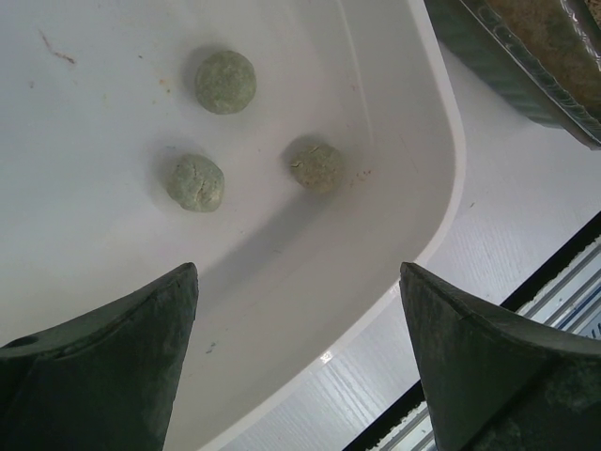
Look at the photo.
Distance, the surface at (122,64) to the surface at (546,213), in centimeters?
37 centimeters
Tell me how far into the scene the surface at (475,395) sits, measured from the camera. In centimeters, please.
9 centimeters
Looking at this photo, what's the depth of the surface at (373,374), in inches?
12 inches
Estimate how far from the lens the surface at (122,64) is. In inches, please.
7 inches
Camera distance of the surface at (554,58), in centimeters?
22 centimeters
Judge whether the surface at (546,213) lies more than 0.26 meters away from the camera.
yes
